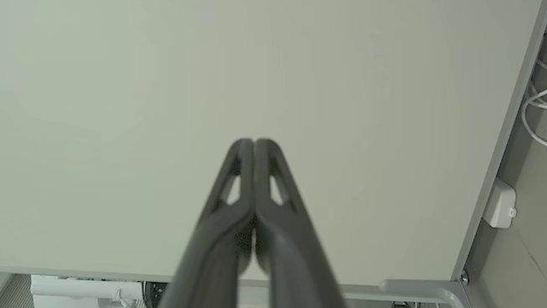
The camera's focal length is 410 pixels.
[request] Give me the range from the camera to the surface at [343, 176]. In inches, please.
[reply] The photo places the surface at [343, 176] at a depth of 33.1 inches.
[request] How far does the surface at [440, 171] sit from the surface at [179, 7], in inches?
[reply] As the crow flies, the surface at [179, 7] to the surface at [440, 171] is 23.3 inches.
[request] Depth of the surface at [179, 7] from the viewer, in inches?
[reply] From the viewpoint of this photo, the surface at [179, 7] is 25.9 inches away.
